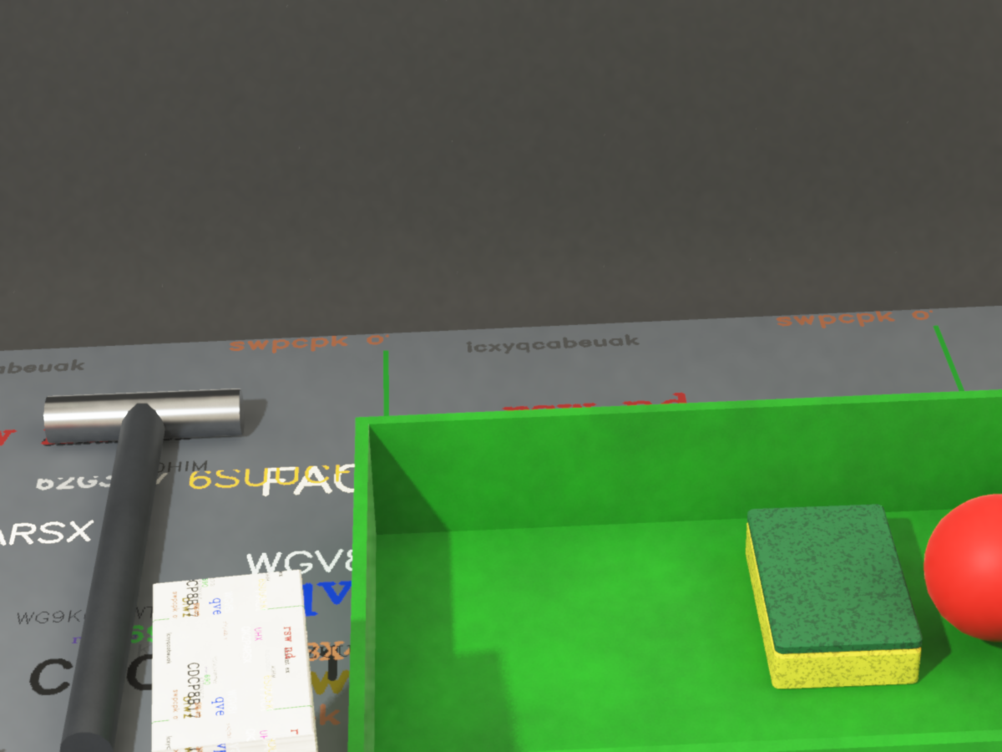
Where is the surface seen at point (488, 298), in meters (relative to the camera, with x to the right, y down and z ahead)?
(-0.008, -0.050, 1.408)

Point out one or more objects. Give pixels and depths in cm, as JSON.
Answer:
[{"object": "sponge", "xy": [832, 597], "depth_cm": 105.7}]

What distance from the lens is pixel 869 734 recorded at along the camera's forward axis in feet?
3.342

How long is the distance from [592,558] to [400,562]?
0.101 m

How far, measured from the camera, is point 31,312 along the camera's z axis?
1398 millimetres

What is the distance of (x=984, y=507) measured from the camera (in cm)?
102.6

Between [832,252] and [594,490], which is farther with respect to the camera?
[832,252]

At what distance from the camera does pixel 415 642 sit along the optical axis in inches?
42.57

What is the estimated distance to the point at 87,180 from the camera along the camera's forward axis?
1346 mm

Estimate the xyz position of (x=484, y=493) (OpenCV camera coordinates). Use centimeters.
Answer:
(-0.9, 6.2, 114.3)

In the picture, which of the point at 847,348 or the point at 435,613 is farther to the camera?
the point at 847,348

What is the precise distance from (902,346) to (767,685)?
0.323 m

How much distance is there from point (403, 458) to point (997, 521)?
1.004ft

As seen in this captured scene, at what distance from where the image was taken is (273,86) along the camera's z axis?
1.317 m

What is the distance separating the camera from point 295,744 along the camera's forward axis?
2.673 feet

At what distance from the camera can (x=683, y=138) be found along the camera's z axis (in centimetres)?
135.0

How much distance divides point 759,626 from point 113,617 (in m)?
0.322

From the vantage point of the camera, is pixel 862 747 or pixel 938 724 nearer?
pixel 862 747
